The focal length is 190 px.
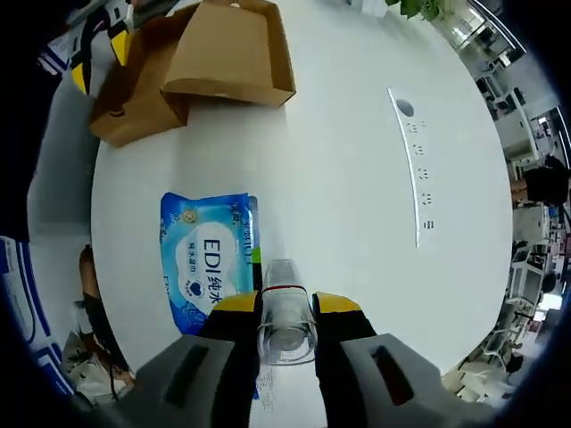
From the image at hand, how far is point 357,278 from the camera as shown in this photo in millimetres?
229

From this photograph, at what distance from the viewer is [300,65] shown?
25.1 cm

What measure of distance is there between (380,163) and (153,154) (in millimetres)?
340

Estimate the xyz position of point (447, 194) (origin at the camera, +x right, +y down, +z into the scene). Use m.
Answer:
(0.297, -0.029, 0.251)

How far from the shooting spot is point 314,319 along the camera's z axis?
7.7 centimetres

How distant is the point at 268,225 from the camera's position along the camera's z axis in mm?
227

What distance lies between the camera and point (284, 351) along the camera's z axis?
0.067 m

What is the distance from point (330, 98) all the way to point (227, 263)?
270 millimetres

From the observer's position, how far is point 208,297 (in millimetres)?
181

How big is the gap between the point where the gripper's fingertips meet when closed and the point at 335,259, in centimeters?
11.4

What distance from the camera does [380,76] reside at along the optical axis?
0.262 m

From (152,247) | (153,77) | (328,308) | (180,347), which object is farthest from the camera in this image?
(152,247)

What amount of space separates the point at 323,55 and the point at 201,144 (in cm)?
27.3

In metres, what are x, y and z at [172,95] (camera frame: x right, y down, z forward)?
(-0.143, -0.145, 0.171)

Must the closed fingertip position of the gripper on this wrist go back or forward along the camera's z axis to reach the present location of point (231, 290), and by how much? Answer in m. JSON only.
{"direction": "forward", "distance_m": 0.056}

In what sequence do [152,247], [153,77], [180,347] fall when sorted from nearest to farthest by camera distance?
[180,347] → [153,77] → [152,247]

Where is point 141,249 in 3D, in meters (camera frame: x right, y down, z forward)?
(-0.213, 0.057, 0.211)

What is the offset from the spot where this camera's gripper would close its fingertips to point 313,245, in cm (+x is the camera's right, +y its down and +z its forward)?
(2.3, -1.2, 10.1)

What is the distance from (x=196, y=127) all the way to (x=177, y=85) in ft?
0.294

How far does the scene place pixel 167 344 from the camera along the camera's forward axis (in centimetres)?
20.0

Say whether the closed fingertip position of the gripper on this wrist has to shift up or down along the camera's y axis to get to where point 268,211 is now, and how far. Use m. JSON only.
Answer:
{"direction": "up", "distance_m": 0.054}

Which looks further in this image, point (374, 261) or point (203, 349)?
point (374, 261)

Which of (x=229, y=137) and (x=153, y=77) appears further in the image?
(x=229, y=137)

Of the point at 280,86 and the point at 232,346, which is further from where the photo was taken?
the point at 280,86

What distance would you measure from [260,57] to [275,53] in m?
0.025

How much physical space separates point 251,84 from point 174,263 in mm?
218

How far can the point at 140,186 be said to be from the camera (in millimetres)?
218
